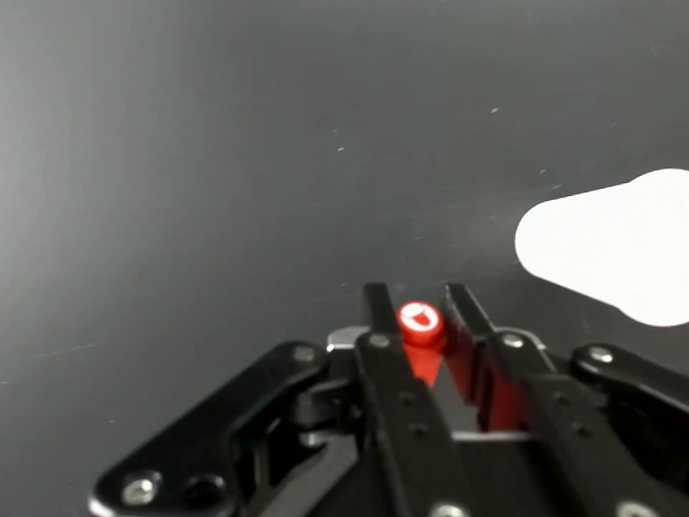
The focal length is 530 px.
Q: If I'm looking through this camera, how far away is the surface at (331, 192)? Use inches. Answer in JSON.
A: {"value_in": 14.5}
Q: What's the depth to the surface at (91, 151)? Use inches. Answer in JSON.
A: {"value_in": 12.9}
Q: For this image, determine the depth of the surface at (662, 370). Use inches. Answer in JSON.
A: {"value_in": 4.7}
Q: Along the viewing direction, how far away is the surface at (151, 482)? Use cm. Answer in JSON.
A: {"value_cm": 8.2}
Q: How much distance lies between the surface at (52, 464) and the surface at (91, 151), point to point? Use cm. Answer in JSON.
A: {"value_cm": 20.8}
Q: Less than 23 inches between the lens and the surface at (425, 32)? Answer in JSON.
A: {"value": true}
